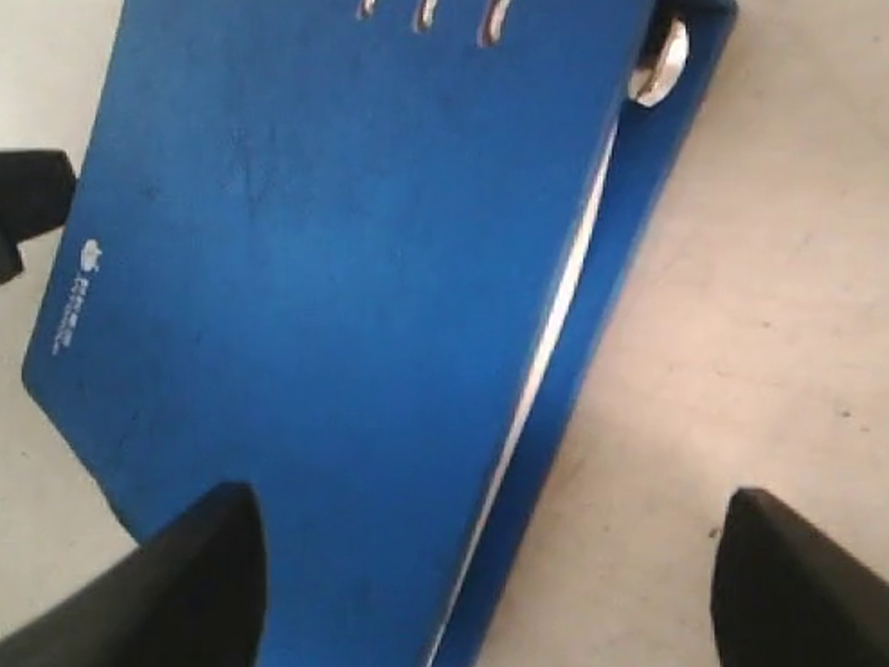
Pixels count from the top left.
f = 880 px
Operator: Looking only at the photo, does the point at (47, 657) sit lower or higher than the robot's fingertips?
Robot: lower
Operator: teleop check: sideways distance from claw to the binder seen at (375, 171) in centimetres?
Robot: 2.3 cm to the left
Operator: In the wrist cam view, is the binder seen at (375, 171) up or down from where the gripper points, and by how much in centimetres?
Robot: 3.8 cm up
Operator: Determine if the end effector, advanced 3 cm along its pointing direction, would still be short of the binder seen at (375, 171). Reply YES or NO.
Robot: YES
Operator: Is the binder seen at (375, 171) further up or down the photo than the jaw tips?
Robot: up
